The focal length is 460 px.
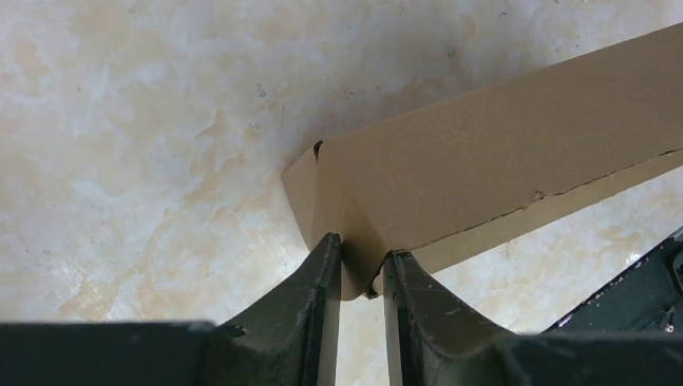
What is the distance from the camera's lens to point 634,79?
0.572ft

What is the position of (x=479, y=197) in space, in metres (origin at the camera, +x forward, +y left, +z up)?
(0.146, -0.045, -0.002)

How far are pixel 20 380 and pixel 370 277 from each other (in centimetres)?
12.2

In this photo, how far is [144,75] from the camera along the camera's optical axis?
31.5 centimetres

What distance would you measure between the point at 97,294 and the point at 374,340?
21.0 centimetres

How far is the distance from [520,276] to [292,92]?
25.6 centimetres

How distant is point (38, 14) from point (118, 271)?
0.176 m

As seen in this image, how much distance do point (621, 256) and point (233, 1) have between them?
16.21 inches

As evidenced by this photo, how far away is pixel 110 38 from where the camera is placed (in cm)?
30.7

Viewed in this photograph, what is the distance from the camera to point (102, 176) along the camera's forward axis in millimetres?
317

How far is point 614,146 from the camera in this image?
0.517ft

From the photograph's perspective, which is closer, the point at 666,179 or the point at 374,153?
the point at 374,153

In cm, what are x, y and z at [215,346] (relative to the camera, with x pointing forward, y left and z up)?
(3.3, 0.9, -1.1)

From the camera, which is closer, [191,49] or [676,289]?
[191,49]

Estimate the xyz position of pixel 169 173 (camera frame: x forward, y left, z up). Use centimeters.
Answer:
(32.6, 12.1, 1.4)

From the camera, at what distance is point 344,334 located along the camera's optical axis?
372 millimetres

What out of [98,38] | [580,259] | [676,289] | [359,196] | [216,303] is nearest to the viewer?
[359,196]

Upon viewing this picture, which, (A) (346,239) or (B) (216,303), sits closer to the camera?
(A) (346,239)

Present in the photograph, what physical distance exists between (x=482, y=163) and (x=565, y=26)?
0.304 m

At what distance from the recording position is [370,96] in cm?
35.2

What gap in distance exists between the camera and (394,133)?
0.163 m

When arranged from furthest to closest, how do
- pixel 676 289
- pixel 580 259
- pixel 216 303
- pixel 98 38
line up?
pixel 676 289 → pixel 580 259 → pixel 216 303 → pixel 98 38

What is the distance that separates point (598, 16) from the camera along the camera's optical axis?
1.279 ft
